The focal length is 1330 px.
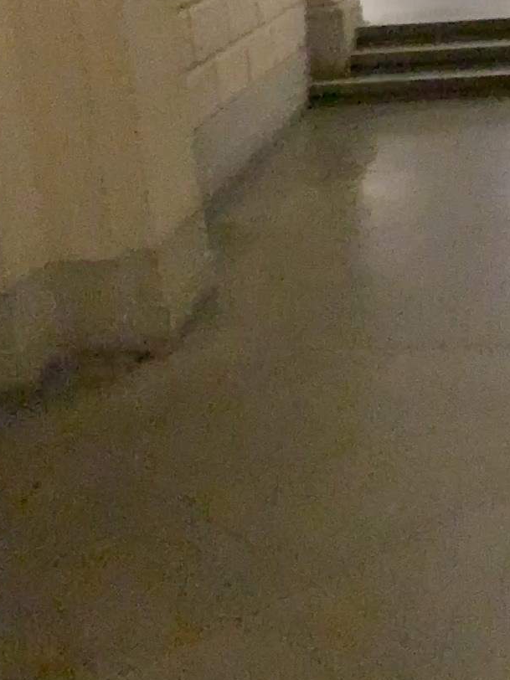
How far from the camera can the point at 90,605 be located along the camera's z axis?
2.94 meters

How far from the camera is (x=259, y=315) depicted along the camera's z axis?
14.9ft

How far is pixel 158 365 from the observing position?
423cm

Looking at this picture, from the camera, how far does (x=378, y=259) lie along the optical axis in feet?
16.2

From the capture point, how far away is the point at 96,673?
2.70m

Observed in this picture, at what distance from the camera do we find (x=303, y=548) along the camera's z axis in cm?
307

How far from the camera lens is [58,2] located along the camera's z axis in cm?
399

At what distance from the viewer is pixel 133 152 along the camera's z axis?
4.21 metres
